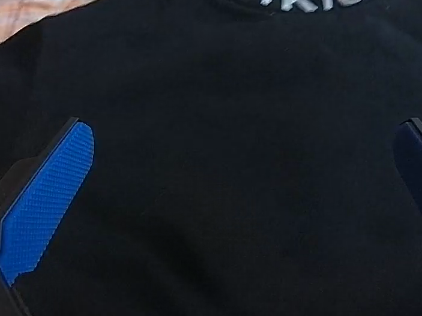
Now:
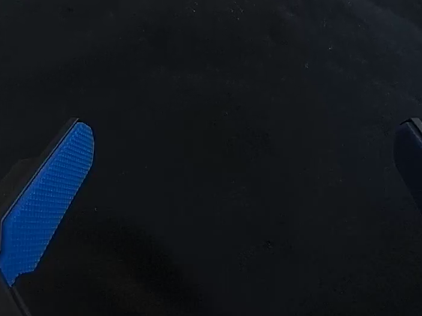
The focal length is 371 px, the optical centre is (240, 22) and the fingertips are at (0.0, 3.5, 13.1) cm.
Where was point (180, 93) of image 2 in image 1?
[225, 119]
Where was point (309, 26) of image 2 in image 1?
[346, 61]
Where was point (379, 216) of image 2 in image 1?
[392, 235]
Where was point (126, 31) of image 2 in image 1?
[181, 63]
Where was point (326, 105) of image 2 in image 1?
[355, 134]
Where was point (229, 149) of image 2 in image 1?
[263, 167]
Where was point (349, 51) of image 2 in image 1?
[382, 85]
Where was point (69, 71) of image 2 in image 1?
[130, 96]
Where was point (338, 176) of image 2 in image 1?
[359, 197]
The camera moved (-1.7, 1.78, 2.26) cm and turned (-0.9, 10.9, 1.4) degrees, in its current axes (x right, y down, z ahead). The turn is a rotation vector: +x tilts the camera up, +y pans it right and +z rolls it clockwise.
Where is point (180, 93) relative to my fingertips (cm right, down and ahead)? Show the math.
Match in image 1: (225, 119)
Lens distortion: small
Without the rotation = (225, 119) rotated by (0.9, -10.9, -1.4) degrees = (155, 116)
Shift in x = 155 - 180 = -25 px
Pixels from centre = 155 - 240 = -85 px
Depth = (focal length · move right - pixels from centre · move ahead) / shift = (371 · (-1.7) - (-85) · 2.26) / (-25) = (-630.7 - (-192.1)) / (-25) = -438.6 / (-25) = 17.5 cm
Right of the camera = (x - centre x) · depth / focal length = (180 - 240) · 17.5 / 371 = -2.8 cm
Down from the camera = (y - centre y) · depth / focal length = (93 - 22) · 17.5 / 371 = 3.3 cm
From the fingertips = (right, down, depth) - fingertips = (-2.8, 3.3, 17.5) - (0.0, 3.5, 13.1) = (-2.8, -0.2, 4.4) cm
Would closing now pinch that exact spot? no
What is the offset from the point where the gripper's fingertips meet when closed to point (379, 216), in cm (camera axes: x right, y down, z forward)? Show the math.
Match in image 1: (392, 235)
Lens distortion: too large to triangulate
Depth ≈ 14.9 cm
Right of the camera ≈ 6.6 cm
Down from the camera ≈ 9.2 cm
From the fingertips = (right, down, depth) - fingertips = (6.6, 9.2, 14.9) - (0.0, 3.5, 13.1) = (6.6, 5.7, 1.8) cm
Would closing now pinch that exact spot? no
